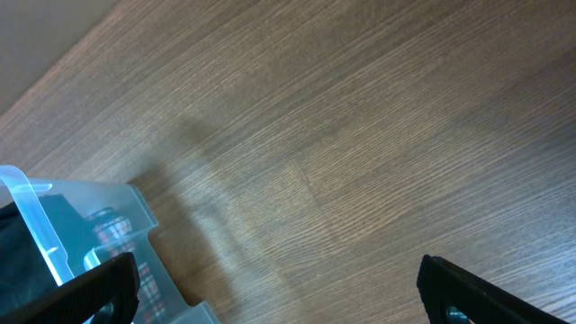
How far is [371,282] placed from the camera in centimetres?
28.1

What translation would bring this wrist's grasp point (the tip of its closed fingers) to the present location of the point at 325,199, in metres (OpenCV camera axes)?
(0.040, 0.004, 0.198)

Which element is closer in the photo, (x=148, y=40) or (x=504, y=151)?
(x=504, y=151)

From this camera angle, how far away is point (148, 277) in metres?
0.310

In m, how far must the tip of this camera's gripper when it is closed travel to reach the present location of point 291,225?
0.209

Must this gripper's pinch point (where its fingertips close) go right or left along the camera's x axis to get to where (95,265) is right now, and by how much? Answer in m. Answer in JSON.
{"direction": "left", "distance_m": 0.154}

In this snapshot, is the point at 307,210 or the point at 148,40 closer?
the point at 307,210

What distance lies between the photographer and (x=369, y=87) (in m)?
0.283

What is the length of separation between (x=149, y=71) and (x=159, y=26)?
0.178 ft

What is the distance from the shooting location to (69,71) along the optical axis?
37.7 centimetres

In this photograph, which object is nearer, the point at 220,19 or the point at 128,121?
the point at 220,19

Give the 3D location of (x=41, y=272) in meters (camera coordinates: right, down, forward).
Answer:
(-0.212, 0.097, 0.251)

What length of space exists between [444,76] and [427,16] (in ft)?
0.192

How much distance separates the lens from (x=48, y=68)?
15.09 inches

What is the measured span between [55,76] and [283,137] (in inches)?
12.79

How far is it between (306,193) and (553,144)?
217mm

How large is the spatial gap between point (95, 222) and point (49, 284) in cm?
6.4

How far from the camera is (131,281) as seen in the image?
90 millimetres

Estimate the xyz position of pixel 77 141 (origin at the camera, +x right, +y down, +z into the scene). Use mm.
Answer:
(-268, -25, 373)

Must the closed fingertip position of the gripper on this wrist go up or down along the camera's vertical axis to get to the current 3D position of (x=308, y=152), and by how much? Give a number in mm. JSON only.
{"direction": "up", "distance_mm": 43}

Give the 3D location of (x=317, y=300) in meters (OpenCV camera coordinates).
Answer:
(0.032, 0.141, 0.294)

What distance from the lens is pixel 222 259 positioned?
320 mm

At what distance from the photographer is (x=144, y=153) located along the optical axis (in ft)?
1.139

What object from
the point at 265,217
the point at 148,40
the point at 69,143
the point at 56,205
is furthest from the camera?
the point at 69,143

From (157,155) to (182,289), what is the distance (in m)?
0.157

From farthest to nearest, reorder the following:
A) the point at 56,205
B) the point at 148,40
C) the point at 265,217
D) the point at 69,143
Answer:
the point at 69,143 > the point at 148,40 > the point at 265,217 > the point at 56,205

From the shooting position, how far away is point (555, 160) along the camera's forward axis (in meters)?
0.244
